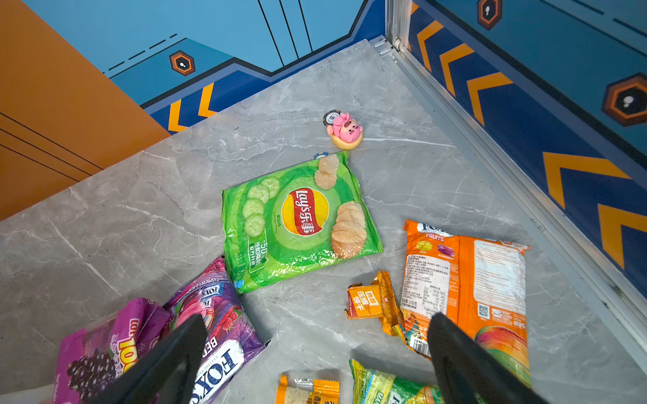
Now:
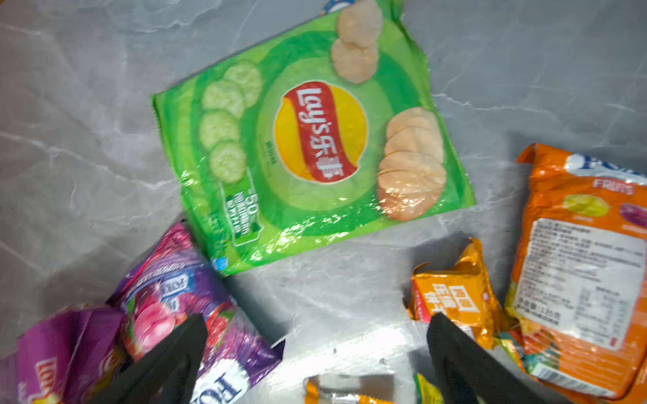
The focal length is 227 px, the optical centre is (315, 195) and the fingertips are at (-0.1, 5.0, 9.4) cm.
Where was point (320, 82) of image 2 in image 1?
[307, 188]
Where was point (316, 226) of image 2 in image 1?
[298, 260]
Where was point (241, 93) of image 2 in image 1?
[268, 191]
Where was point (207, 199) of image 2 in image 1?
[239, 245]
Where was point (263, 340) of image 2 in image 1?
[256, 333]
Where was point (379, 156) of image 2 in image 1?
[333, 223]
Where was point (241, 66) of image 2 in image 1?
[270, 179]
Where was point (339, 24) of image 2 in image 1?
[319, 163]
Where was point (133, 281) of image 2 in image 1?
[183, 293]
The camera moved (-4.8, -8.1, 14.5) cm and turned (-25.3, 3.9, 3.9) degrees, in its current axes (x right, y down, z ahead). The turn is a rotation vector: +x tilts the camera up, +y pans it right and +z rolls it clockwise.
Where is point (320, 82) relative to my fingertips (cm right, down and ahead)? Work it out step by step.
In image 1: (307, 188)
Lens distortion: small
Without the rotation = (307, 188) rotated by (25.3, -3.9, -3.9) degrees = (285, 80)
Parallax in x = 285 − 320 = -35 px
Pixels from centre = 285 − 315 = -30 px
Depth = (focal length × move right − pixels from centre × move ahead) ÷ parallax = (227 × (-4.8) − (-30) × 14.5) ÷ (-35) = (-1089.6 − (-435)) ÷ (-35) = -654.6 ÷ (-35) = 18.7 cm
Right of the camera ≈ 0.4 cm
Down from the camera ≈ -8.7 cm
From the fingertips = (right, down, depth) − fingertips = (0.4, -8.7, 18.7) − (-0.1, 5.0, 9.4) = (0.5, -13.7, 9.3) cm
Between the fingers? no
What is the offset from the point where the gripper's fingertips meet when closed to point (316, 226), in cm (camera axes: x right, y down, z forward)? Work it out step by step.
In image 1: (298, 260)
Lens distortion: small, but non-square pixels can throw off triangulation
Depth by eye ≈ 18.2 cm
Right of the camera = (x − centre x) × depth ÷ focal length = (316 − 315) × 18.2 ÷ 227 = 0.1 cm
Down from the camera = (y − centre y) × depth ÷ focal length = (226 − 195) × 18.2 ÷ 227 = 2.5 cm
From the fingertips = (right, down, depth) − fingertips = (0.1, 2.5, 18.2) − (-0.1, 5.0, 9.4) = (0.2, -2.5, 8.8) cm
Between the fingers? no
